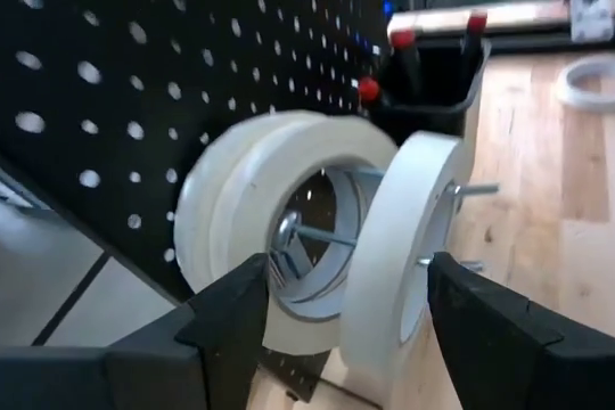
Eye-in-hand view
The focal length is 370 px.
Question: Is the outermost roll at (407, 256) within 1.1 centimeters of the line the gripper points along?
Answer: No

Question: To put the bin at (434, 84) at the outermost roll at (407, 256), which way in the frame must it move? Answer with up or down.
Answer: Down

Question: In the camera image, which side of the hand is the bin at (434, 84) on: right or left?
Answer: Right

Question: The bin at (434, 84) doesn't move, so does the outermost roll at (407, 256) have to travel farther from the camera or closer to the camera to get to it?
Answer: Farther

